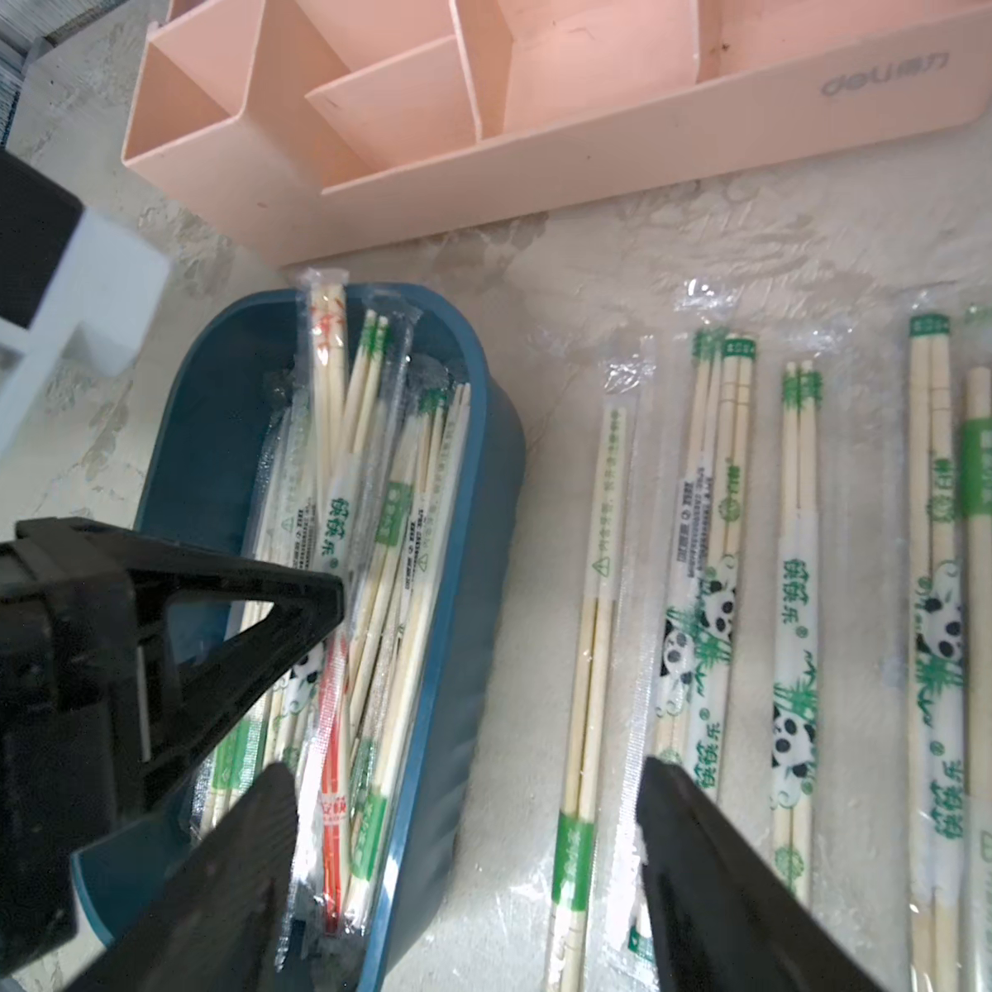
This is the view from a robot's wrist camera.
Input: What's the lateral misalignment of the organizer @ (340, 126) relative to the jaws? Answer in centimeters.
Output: left: 6.2
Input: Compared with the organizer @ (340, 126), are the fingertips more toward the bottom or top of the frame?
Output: bottom
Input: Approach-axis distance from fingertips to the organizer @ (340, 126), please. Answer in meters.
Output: 0.238
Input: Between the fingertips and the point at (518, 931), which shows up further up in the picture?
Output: the fingertips
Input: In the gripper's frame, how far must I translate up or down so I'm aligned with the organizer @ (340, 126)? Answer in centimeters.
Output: up: 11.4
